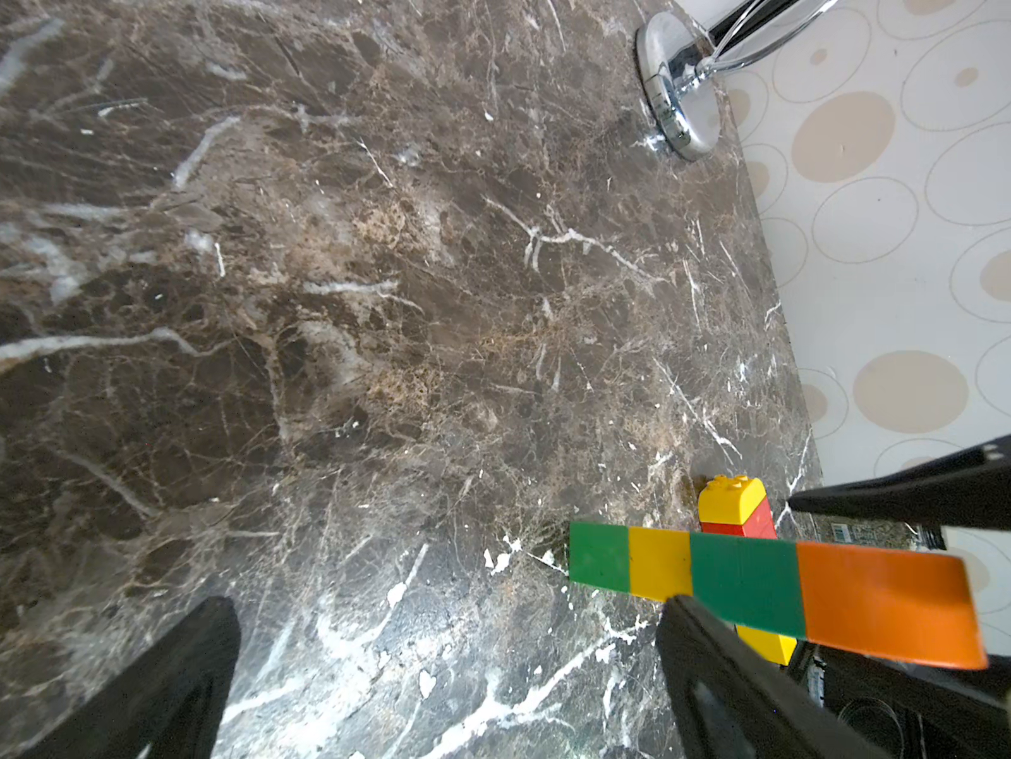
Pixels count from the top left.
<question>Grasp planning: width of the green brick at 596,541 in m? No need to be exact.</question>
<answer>0.03</answer>
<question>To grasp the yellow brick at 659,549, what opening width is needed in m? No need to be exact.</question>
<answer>0.03</answer>
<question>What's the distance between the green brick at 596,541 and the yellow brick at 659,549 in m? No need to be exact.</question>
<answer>0.04</answer>
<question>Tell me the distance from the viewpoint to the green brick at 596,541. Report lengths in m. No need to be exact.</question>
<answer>0.23</answer>
